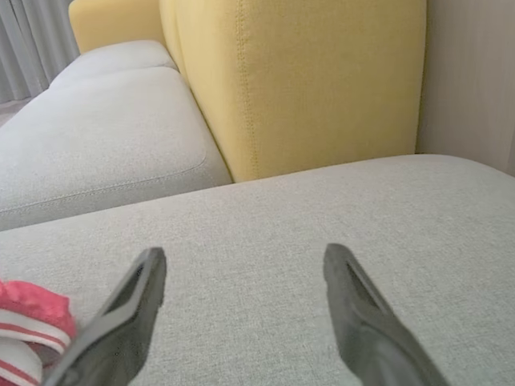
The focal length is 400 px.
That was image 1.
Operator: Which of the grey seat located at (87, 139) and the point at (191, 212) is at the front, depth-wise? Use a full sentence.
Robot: Between the grey seat located at (87, 139) and the point at (191, 212), the lens is nearest to the point at (191, 212).
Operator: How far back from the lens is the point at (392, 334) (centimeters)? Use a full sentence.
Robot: In camera coordinates, the point at (392, 334) has a depth of 7.6 cm.
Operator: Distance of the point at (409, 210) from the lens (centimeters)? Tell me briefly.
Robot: The camera depth at the point at (409, 210) is 38.7 cm.
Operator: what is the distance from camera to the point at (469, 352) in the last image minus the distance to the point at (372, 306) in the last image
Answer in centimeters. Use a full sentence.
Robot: Behind the point at (372, 306) in the last image, at a greater camera distance, sits the point at (469, 352) in the last image, by 15.1 cm.
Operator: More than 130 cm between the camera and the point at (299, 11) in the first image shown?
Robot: No
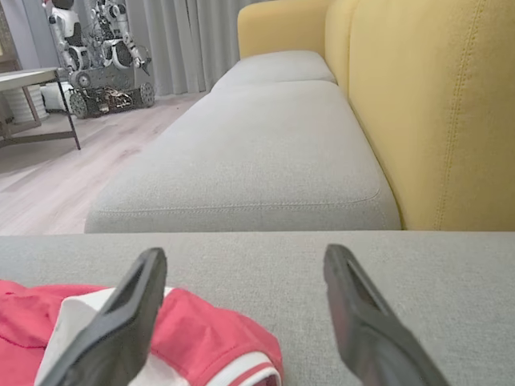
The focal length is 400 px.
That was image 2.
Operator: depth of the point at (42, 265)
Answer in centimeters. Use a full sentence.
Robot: The distance between the lens and the point at (42, 265) is 44.6 cm.
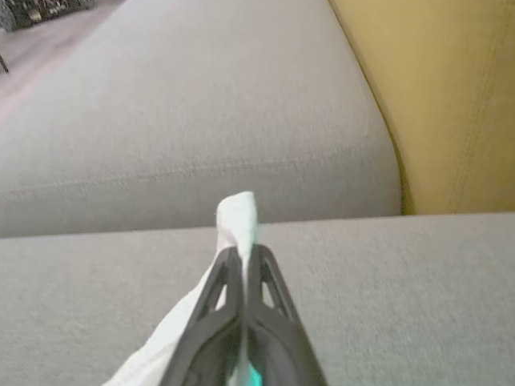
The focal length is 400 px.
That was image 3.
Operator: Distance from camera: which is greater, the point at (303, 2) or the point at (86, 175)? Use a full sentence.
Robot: When the point at (303, 2) and the point at (86, 175) are compared by camera distance, the farther is the point at (303, 2).
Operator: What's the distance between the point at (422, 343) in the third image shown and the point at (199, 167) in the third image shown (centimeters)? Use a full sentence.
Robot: The distance from the point at (422, 343) in the third image shown to the point at (199, 167) in the third image shown is 29.7 cm.
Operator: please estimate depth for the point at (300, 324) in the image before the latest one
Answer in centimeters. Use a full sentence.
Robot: As far as I can tell, the point at (300, 324) in the image before the latest one is 31.2 cm from the camera.
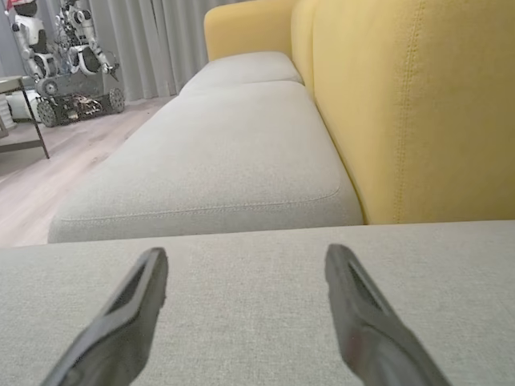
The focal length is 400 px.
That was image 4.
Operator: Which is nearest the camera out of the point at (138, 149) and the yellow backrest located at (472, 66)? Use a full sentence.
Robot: In this photo, of the point at (138, 149) and the yellow backrest located at (472, 66), the one closer to the camera is the yellow backrest located at (472, 66).
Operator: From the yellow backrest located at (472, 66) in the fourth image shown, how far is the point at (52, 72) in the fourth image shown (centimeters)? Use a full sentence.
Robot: The 3D distance between the yellow backrest located at (472, 66) in the fourth image shown and the point at (52, 72) in the fourth image shown comes to 364.8 cm.
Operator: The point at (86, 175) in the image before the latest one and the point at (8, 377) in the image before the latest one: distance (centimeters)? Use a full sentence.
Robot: Taking depth into account, the point at (86, 175) in the image before the latest one and the point at (8, 377) in the image before the latest one are 27.9 cm apart.
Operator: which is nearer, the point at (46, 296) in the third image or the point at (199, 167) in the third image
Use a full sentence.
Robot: Comparing how far the point at (46, 296) in the third image and the point at (199, 167) in the third image are from the camera, the nearer is the point at (46, 296) in the third image.
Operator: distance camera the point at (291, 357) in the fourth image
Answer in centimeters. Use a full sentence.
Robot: Seen from the camera, the point at (291, 357) in the fourth image lies at a depth of 27.7 cm.
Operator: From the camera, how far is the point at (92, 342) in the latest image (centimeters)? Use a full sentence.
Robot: The point at (92, 342) in the latest image sits 7.3 cm from the camera.
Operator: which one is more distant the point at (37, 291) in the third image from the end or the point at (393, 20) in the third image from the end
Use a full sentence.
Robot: Comparing how far the point at (37, 291) in the third image from the end and the point at (393, 20) in the third image from the end are from the camera, the farther is the point at (393, 20) in the third image from the end.
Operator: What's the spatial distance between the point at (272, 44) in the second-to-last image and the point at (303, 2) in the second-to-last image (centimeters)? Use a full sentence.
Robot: The distance from the point at (272, 44) in the second-to-last image to the point at (303, 2) in the second-to-last image is 25.7 cm.
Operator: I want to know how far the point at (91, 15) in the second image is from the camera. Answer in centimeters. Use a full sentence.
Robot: The point at (91, 15) in the second image lies at roughly 364.0 cm from the camera.
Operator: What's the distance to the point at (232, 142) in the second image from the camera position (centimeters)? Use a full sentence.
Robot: The range from the camera to the point at (232, 142) in the second image is 86.3 cm.
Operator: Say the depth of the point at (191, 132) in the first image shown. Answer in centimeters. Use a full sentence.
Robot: The camera's distance to the point at (191, 132) in the first image shown comes out to 79.9 cm.
